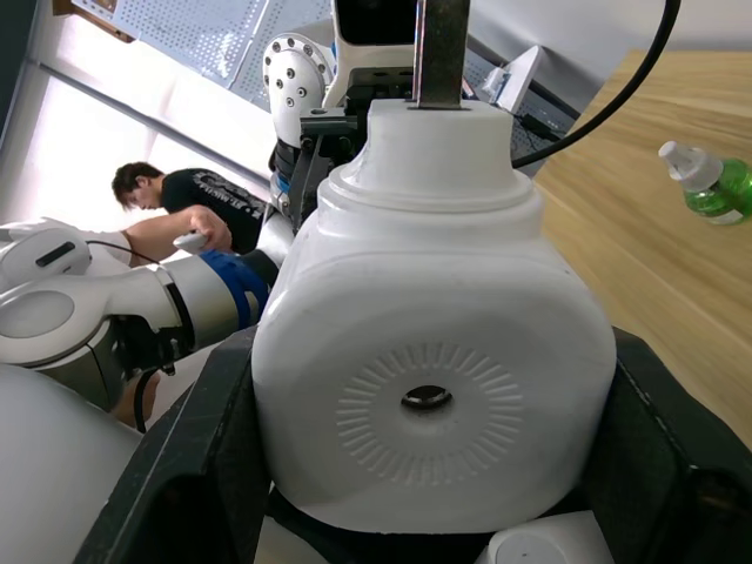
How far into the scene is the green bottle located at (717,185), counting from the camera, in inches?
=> Approx. 13.7 in.
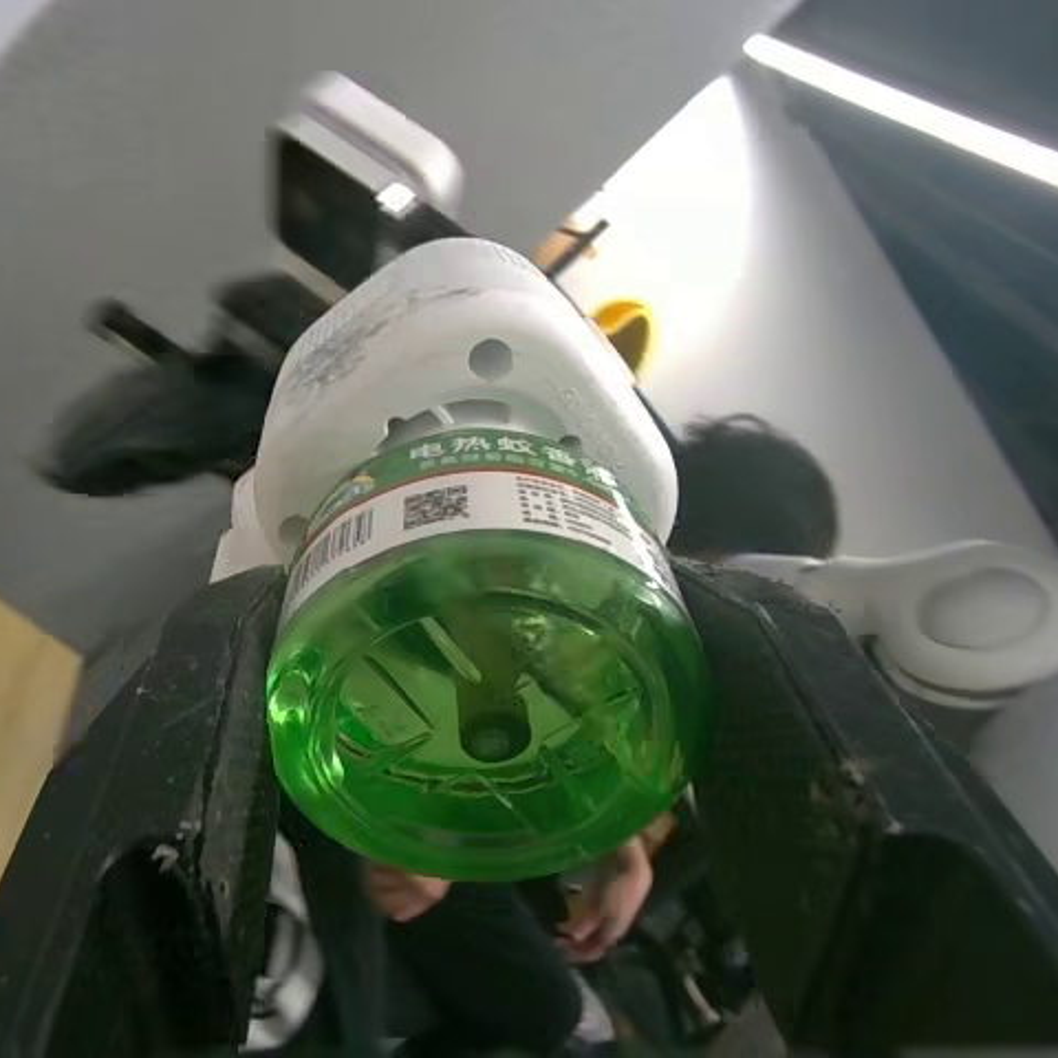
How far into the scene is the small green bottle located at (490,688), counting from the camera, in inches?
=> Approx. 3.3 in.
